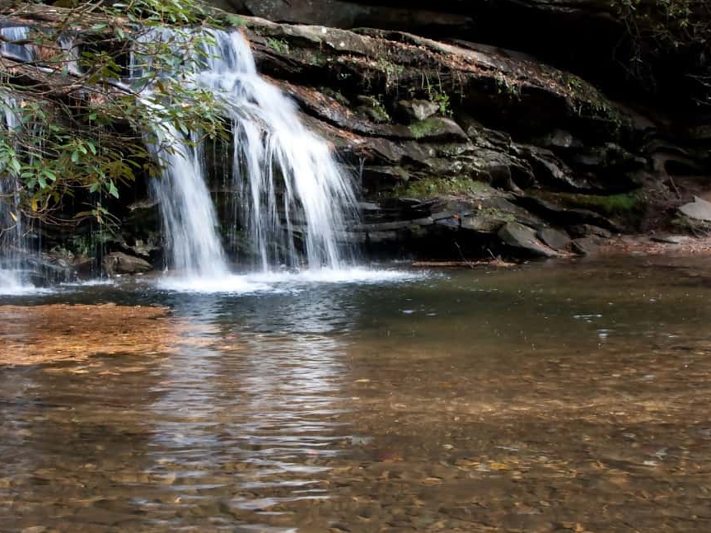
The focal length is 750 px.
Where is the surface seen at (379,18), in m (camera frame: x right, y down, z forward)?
(0.49, -5.08, 15.24)

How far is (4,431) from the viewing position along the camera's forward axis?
3349mm

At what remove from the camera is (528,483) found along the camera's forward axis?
2.73 m

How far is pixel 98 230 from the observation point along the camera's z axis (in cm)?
1052

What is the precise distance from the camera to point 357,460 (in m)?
2.97

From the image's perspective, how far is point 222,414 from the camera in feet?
11.8

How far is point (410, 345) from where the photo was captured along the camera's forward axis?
5284mm

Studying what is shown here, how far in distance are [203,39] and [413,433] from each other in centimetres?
386

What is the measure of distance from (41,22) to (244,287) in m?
4.21

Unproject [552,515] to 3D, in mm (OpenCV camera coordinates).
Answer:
(642, 811, 2464)

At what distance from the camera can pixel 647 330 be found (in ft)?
18.7

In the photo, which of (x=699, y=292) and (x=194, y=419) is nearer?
(x=194, y=419)

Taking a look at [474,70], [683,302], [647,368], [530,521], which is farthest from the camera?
[474,70]

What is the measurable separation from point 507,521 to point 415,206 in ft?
32.2

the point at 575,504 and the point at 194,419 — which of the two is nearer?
the point at 575,504

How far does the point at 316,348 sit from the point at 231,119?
6.29 meters

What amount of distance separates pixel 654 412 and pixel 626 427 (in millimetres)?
313

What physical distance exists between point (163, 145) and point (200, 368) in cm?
229

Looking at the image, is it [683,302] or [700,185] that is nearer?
[683,302]

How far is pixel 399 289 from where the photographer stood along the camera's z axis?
862 cm

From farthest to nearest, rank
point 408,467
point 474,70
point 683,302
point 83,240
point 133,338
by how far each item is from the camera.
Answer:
1. point 474,70
2. point 83,240
3. point 683,302
4. point 133,338
5. point 408,467

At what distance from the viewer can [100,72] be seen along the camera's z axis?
5.29 m

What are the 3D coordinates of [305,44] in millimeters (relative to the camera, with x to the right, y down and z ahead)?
(-836, -3678, 12322)
